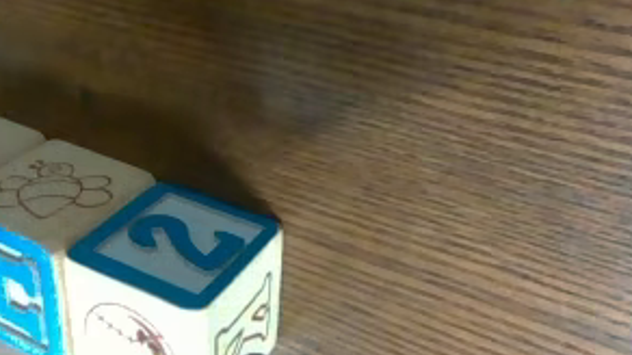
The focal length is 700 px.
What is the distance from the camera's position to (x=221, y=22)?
12.1 centimetres

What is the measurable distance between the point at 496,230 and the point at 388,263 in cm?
2.1

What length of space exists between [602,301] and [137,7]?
0.308 ft

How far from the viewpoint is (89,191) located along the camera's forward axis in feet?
0.441

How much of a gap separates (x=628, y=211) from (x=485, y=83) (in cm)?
2.7

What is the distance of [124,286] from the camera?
114mm

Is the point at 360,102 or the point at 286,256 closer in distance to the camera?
the point at 360,102

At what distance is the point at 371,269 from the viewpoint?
129 mm

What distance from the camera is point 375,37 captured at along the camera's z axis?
11.0 centimetres

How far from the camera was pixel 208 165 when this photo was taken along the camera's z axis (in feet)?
0.447

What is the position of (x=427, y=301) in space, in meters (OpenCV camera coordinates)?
(0.019, 0.022, 0.127)

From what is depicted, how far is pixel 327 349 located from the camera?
0.467ft

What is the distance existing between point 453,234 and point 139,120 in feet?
0.214

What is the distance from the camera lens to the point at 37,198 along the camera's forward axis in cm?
13.1

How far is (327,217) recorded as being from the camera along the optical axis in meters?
0.129

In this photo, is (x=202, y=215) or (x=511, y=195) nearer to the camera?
(x=511, y=195)

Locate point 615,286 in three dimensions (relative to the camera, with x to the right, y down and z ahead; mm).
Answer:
(45, 16, 110)

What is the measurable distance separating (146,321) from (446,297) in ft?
0.168

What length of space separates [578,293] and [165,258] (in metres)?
0.067

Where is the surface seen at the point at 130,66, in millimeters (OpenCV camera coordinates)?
(-36, -22, 135)
